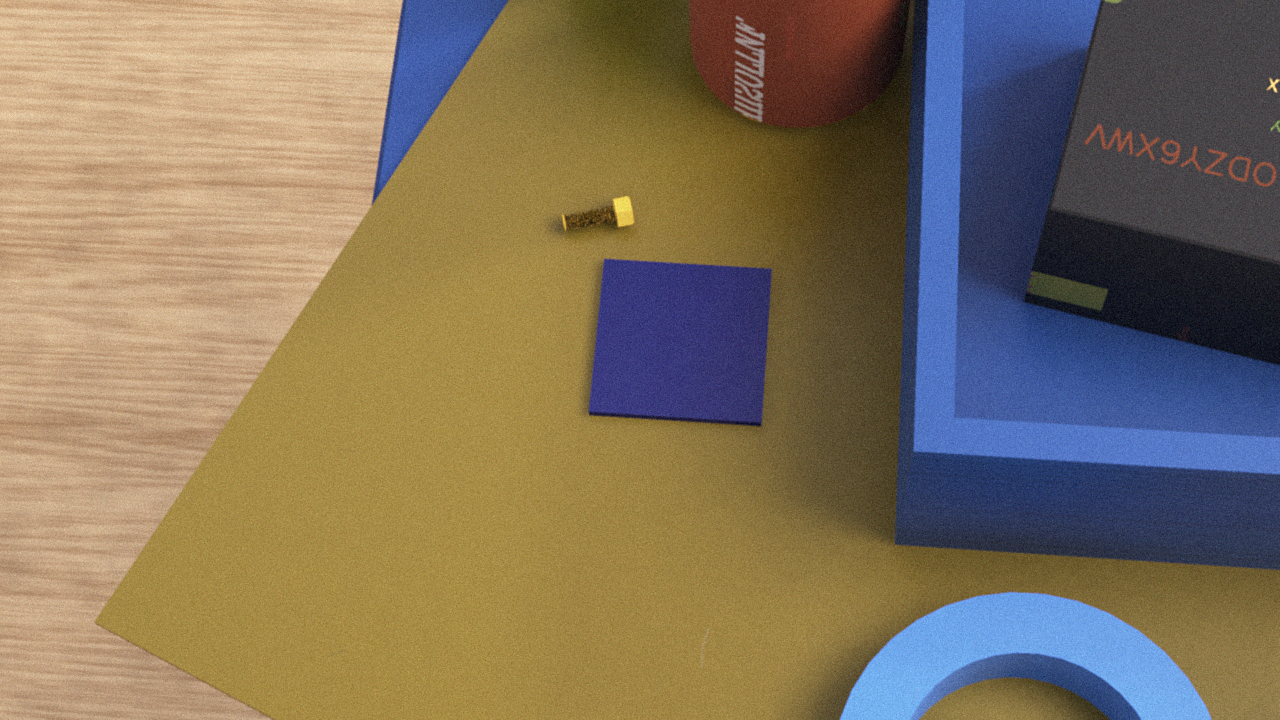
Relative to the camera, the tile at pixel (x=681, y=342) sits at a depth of 743 millimeters.
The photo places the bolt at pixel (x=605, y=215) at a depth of 761 millimeters.
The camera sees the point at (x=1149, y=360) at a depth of 735 millimeters.
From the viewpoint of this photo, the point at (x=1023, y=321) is 743 millimeters away.
